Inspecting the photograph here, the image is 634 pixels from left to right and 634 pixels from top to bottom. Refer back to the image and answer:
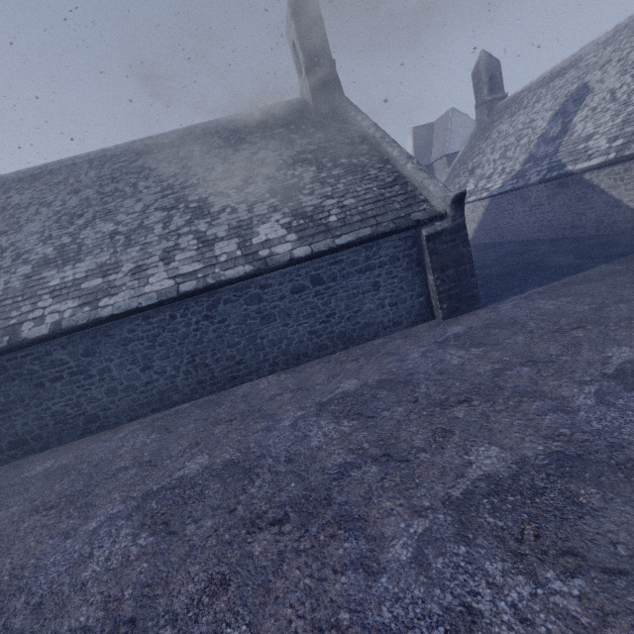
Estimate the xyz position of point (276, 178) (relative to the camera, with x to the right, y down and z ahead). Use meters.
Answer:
(-1.31, -4.51, 10.35)

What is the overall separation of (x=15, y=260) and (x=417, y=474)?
12.1m

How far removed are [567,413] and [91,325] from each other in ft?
31.7

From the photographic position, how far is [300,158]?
1090 centimetres

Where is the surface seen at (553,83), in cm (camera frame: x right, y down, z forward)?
(1395, -1378, 1872)

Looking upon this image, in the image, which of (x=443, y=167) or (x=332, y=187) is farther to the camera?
(x=443, y=167)

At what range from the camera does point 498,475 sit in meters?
3.64

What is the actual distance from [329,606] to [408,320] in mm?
7325

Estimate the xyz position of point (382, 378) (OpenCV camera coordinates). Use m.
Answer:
(1.40, 1.31, 6.72)

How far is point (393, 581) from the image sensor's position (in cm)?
289

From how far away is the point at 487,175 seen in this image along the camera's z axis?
20.2 metres

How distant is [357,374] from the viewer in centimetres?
727

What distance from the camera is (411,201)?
9062 mm

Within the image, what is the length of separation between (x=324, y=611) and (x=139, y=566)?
8.26ft

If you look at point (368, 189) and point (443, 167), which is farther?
point (443, 167)

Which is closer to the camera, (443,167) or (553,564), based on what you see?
(553,564)

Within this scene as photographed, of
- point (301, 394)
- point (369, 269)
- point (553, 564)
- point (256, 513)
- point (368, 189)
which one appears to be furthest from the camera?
point (368, 189)

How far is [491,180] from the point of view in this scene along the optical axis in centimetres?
1948

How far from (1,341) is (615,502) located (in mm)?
11533

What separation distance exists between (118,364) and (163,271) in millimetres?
2661

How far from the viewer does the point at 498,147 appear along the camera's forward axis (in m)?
20.8

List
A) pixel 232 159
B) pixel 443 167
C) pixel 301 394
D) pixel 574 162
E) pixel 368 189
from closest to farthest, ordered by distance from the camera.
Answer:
pixel 301 394, pixel 368 189, pixel 232 159, pixel 574 162, pixel 443 167

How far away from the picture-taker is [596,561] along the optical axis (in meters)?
2.59
